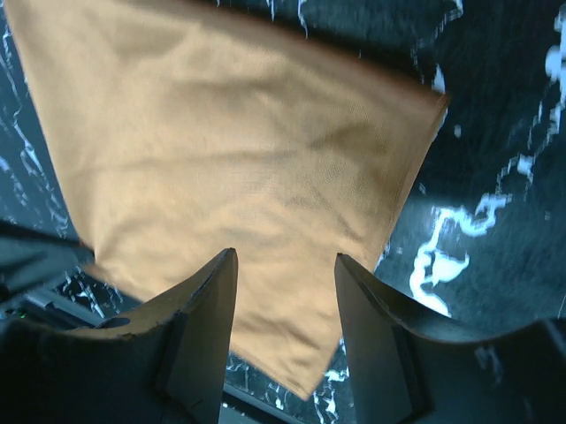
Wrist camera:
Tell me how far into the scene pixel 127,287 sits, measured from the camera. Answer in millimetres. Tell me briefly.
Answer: Roughly 321 mm from the viewpoint.
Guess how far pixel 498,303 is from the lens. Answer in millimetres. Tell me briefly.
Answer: Maybe 167 mm.
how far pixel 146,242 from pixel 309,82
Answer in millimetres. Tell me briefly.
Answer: 192 mm or so.
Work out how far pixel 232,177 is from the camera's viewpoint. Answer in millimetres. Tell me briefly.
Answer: It's 203 mm away.
